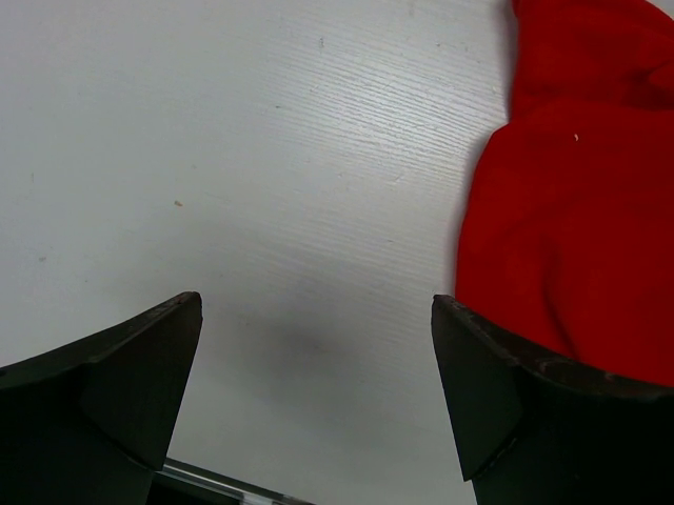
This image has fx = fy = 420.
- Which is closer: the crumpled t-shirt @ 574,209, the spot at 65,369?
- The spot at 65,369.
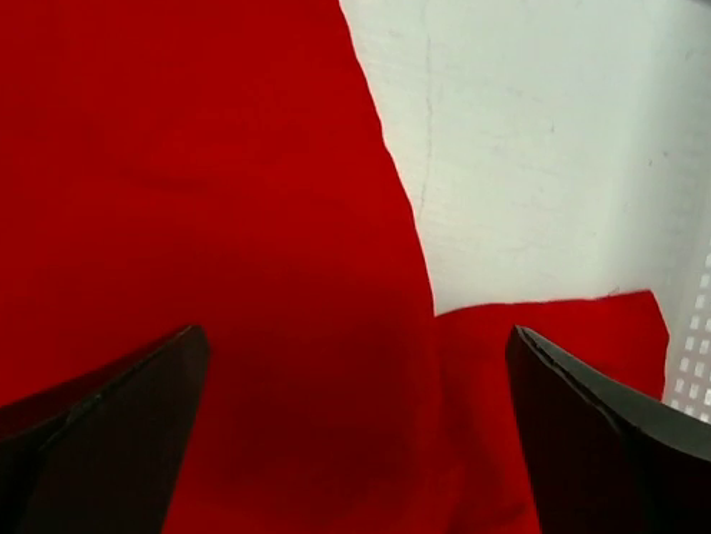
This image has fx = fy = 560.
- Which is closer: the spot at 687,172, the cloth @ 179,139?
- The cloth @ 179,139.
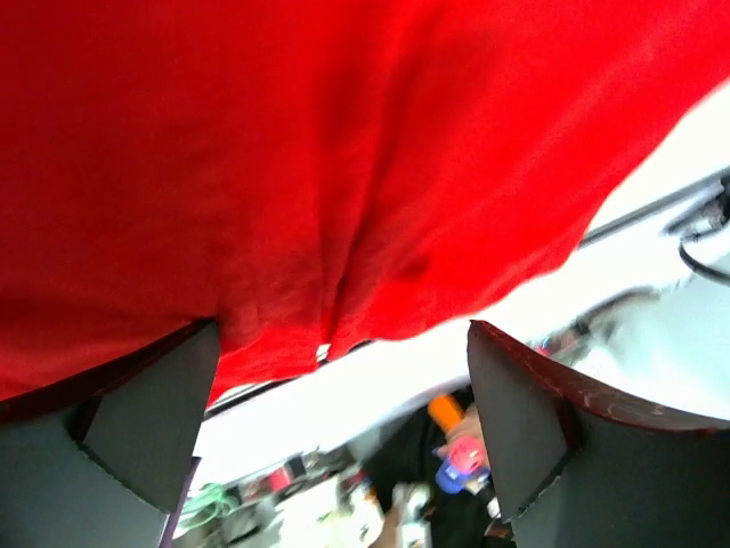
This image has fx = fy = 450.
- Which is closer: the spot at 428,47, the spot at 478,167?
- The spot at 428,47.
